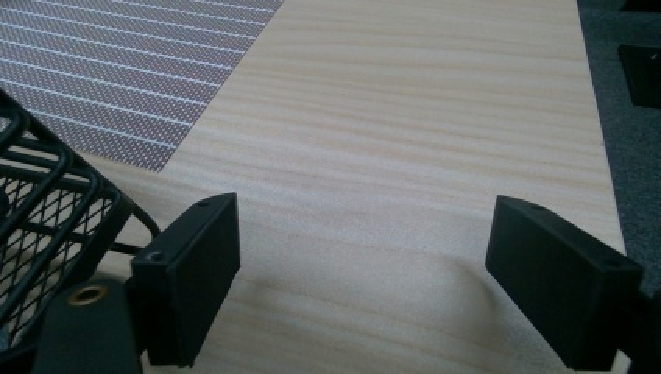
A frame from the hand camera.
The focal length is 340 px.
What depth would a depth sensor at the camera report for pixel (251, 329)?
(a) 15 inches
(b) 2 inches
(c) 4 inches
(d) 8 inches
(c) 4 inches
Measure how far pixel (557, 295) and pixel (398, 306) are from each other.
(a) 1 inch
(b) 2 inches
(b) 2 inches
Estimate how far from the lens pixel (398, 306) is.
(a) 4 inches
(b) 9 inches
(c) 19 inches
(a) 4 inches
What depth does the camera see pixel (557, 295) at?
(a) 1 inch
(b) 2 inches
(c) 3 inches
(d) 4 inches
(c) 3 inches
Say whether pixel (490, 151) sits closer to the lens than pixel (181, 41) does.
(a) Yes
(b) No
(a) Yes
Estimate how far from the lens pixel (162, 67) is.
(a) 3 inches
(b) 7 inches
(b) 7 inches
what is distance between pixel (162, 67) and pixel (251, 329)
(a) 3 inches
(b) 11 inches
(c) 5 inches
(d) 1 inch
(c) 5 inches
If I drew a straight line from pixel (546, 186) to pixel (490, 151), how long would it be in inches? A rough figure will do.
1 inch
